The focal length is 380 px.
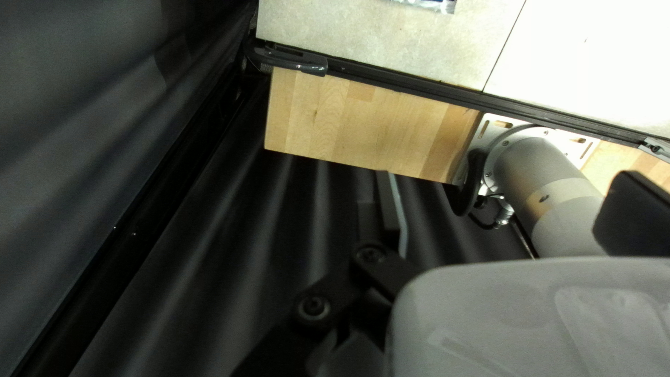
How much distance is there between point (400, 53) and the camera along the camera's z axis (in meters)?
0.474

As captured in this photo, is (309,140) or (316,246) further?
(316,246)

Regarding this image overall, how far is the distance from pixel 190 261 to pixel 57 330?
0.651 feet

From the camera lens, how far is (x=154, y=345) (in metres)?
0.520

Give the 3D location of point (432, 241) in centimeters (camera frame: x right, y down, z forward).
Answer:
(19.7, 10.3, 76.6)

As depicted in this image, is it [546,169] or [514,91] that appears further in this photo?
[514,91]

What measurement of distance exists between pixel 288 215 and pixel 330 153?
25.0cm

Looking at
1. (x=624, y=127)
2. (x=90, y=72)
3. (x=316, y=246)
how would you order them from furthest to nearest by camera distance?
(x=316, y=246), (x=624, y=127), (x=90, y=72)

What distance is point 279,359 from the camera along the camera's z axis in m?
0.087

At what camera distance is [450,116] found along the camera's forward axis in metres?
0.525

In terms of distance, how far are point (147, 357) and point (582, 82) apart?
0.688 m

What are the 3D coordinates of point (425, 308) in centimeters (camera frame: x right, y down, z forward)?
(1.7, 2.3, 7.3)

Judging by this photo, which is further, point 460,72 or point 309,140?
point 309,140

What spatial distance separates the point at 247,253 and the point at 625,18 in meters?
0.640

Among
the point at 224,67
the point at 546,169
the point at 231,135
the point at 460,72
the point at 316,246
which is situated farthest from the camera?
the point at 224,67

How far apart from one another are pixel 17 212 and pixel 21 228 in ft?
0.079

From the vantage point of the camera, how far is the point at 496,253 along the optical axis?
29.84 inches

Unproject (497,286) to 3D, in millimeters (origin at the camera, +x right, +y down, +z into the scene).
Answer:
(32, 19, 75)

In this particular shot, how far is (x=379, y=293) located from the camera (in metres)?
0.097

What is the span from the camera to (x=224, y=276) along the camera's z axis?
24.76 inches

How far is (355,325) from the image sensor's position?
0.105 meters

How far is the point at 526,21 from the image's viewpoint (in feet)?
1.480

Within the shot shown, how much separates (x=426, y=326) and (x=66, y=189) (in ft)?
1.676
